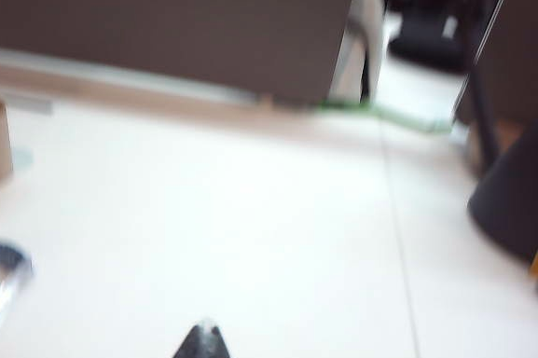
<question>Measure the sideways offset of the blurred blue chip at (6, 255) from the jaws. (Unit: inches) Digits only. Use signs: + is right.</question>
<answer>-8.5</answer>
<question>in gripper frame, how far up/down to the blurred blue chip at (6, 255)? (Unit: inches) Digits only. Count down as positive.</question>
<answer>7.7</answer>
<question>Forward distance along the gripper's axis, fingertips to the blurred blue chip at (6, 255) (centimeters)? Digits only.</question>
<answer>22.2</answer>
